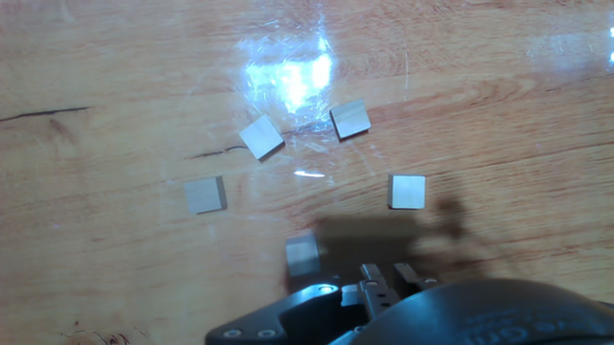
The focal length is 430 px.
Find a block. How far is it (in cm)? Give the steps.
Location: (205, 193)
Opposite edges: (186, 199), (225, 192)
Size in the image = sqrt((225 - 186)**2 + (199 - 192)**2) = 40 px
Physical size ~ 3.5 cm
Depth = focal length * physical size / size in the image = 430 * 3.5 / 40 = 37.6 cm
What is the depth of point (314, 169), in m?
0.424
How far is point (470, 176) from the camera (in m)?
0.428
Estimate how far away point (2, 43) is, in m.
0.407
